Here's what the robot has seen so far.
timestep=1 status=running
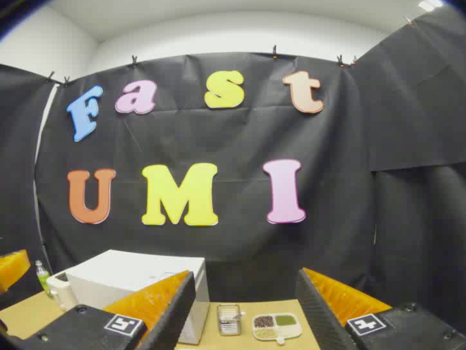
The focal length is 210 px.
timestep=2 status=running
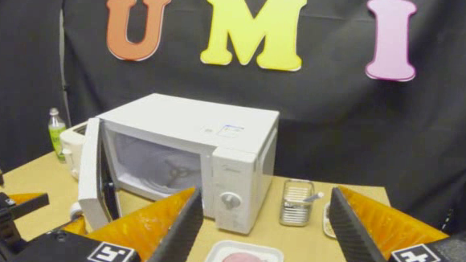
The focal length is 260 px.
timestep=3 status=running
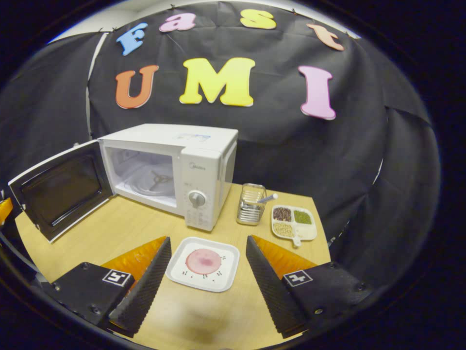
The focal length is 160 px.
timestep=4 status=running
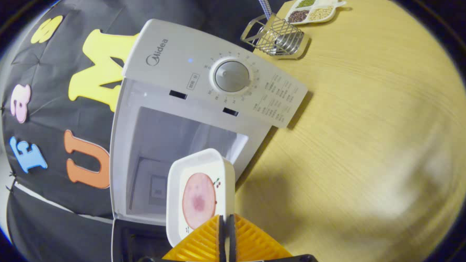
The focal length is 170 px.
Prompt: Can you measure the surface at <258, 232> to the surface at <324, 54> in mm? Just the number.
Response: 303

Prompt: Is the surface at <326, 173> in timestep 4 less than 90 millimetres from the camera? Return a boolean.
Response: False

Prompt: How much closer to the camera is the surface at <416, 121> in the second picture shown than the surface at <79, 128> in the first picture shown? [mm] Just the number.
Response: 181

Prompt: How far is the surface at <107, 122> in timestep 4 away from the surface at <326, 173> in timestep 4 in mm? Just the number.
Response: 728

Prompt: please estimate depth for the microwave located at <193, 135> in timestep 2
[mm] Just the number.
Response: 537

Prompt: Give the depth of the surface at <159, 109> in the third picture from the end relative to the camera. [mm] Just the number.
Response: 673

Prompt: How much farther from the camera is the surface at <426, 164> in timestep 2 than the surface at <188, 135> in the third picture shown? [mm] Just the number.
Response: 305

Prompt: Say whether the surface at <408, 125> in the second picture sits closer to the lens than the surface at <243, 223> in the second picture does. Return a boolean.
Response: False

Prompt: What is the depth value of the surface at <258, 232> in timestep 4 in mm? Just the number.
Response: 96

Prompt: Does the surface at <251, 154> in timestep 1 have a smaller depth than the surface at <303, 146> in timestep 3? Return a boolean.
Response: False

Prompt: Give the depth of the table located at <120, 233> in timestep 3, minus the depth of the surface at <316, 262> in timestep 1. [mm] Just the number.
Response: -466

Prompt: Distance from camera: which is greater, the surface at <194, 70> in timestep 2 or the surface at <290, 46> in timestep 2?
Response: surface at <194, 70> in timestep 2

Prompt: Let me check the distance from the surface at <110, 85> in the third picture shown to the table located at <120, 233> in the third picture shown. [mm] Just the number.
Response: 1029

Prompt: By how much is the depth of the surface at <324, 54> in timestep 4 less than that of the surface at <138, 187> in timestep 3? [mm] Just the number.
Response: 245

